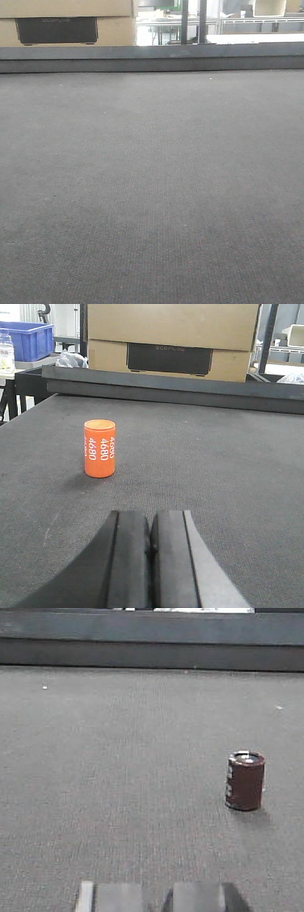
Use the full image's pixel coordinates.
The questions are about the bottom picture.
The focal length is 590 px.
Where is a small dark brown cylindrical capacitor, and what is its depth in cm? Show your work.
Position in the image: (246, 781)
Edges: (226, 779), (262, 783)
Size in pixels = sqrt((262 - 226)**2 + (783 - 779)**2) = 36 px
Real size ~ 3.2 cm
Distance = focal length * real size / size in pixels = 590 * 3.2 / 36 = 52.4 cm
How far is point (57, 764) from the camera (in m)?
0.585
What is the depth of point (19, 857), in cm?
43.1
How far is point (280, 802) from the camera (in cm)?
52.5
